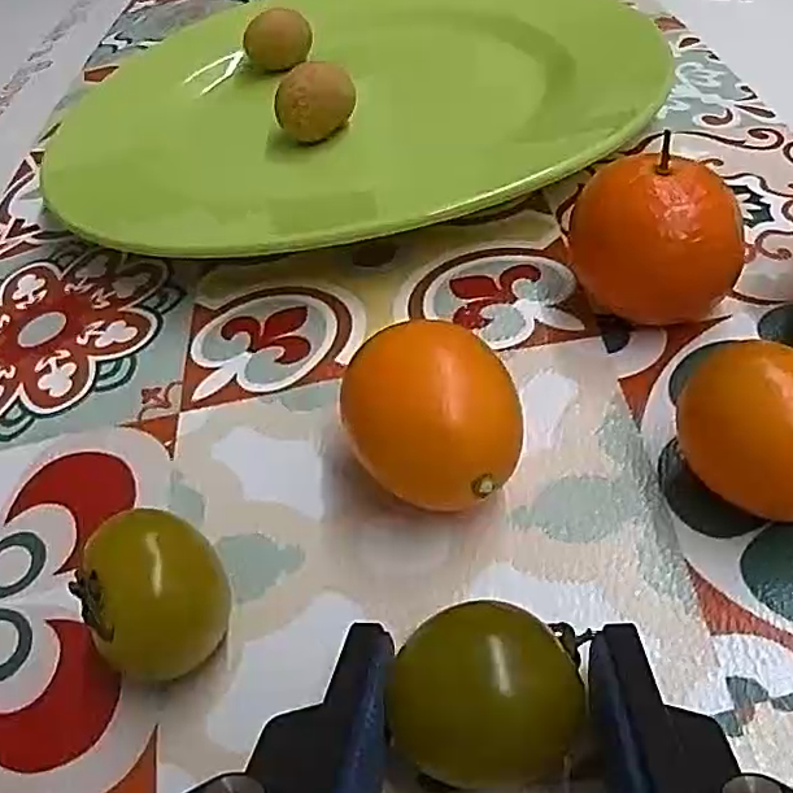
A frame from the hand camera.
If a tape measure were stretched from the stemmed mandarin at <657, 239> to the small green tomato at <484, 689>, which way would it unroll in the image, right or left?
left
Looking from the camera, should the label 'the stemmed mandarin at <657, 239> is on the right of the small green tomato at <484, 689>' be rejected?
no
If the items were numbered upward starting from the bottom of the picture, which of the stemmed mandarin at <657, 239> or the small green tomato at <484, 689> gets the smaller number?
the small green tomato
